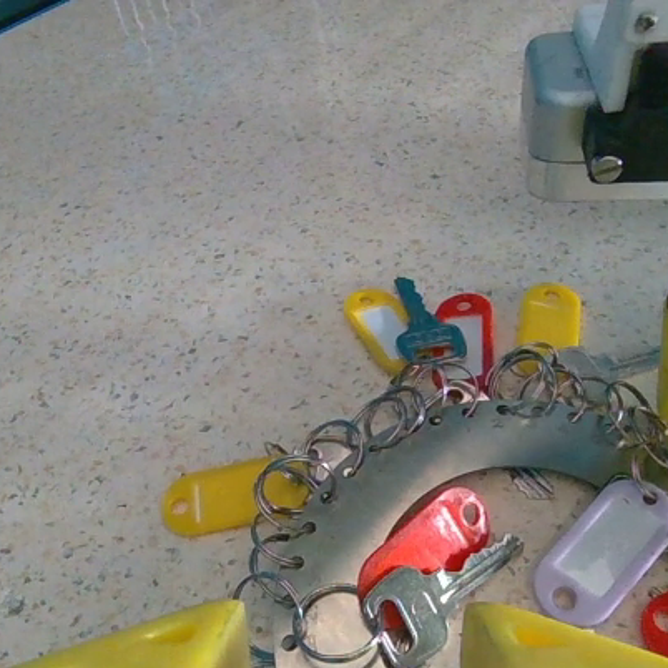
In the picture, do the jaws of the gripper sit to the left or to the right of the silver key at (422, 597)?
Answer: Left.
Would the blue key at (431, 339) be close enough for the gripper if its fingertips can move just 0.07 m?
Answer: No.
Assuming the blue key at (431, 339) stays put, should the silver key at (422, 597) be carried down or up in the picture to reach it?
Answer: Up.
The red-tagged key at (449, 530) stays where it is. Does the blue key at (431, 339) need to move up or down in the image to get there?
Answer: Down.
